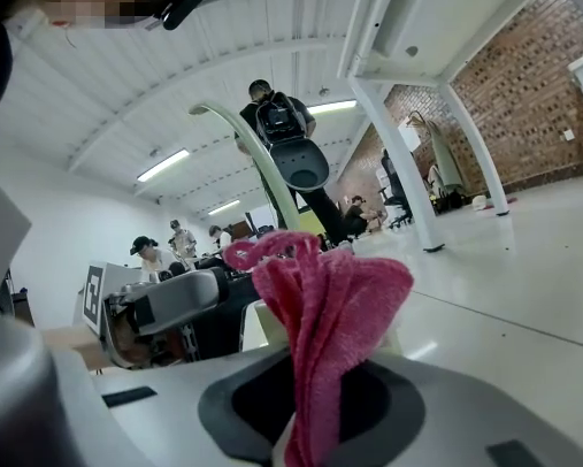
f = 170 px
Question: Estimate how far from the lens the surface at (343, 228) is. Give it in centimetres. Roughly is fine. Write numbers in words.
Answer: one hundred twenty-one centimetres

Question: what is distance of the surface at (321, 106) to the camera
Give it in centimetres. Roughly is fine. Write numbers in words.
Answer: two hundred eighty-four centimetres

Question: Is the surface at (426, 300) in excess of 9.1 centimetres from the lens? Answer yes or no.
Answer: yes

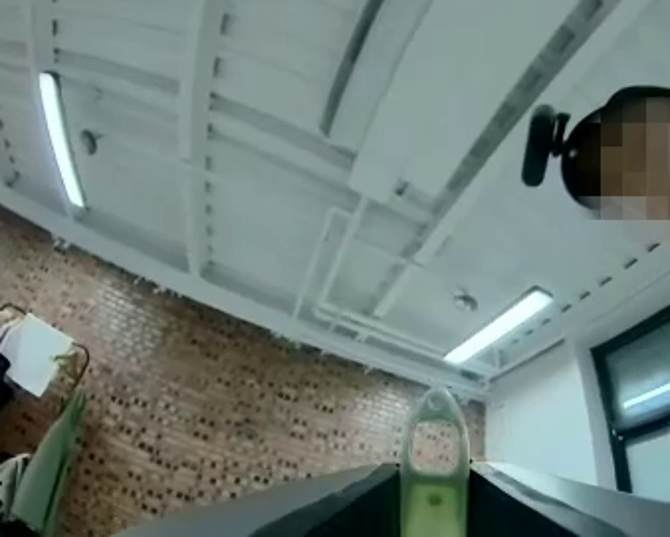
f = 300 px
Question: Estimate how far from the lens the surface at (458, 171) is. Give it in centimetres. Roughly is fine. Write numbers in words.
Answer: one hundred seventy-nine centimetres

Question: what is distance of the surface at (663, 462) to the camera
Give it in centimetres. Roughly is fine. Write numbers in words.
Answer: one hundred one centimetres

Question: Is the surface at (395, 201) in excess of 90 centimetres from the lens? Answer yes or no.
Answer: yes

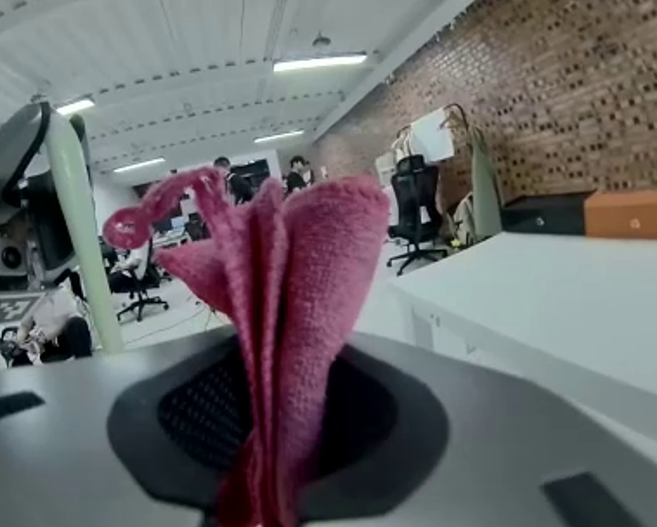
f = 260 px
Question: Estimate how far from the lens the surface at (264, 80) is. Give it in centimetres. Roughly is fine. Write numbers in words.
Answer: three hundred twenty-two centimetres

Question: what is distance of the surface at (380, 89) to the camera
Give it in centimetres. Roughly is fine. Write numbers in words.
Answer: three hundred forty-eight centimetres

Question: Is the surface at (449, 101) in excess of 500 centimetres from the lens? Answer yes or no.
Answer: no

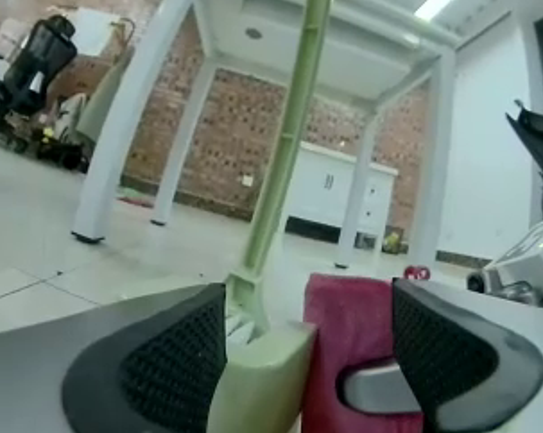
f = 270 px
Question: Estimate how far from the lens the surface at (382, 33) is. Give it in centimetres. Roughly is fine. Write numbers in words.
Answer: fifty-seven centimetres

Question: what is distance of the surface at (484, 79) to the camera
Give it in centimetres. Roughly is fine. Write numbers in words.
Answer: two hundred eighteen centimetres

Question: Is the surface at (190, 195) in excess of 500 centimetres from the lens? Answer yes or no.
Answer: no

